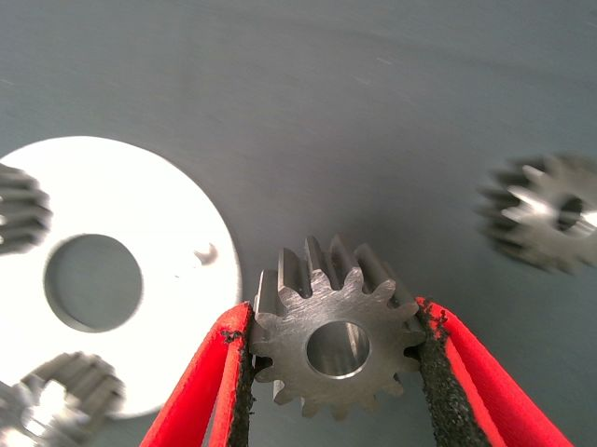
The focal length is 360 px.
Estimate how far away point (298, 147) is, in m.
0.17
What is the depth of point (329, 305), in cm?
7.9
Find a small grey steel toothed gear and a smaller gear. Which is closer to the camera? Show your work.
Small grey steel toothed gear: pixel (322, 356), depth ≈ 8.8 cm
Smaller gear: pixel (23, 211), depth ≈ 15.3 cm
Depths: 8.8 < 15.3
Closer: small grey steel toothed gear
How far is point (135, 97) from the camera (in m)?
0.17
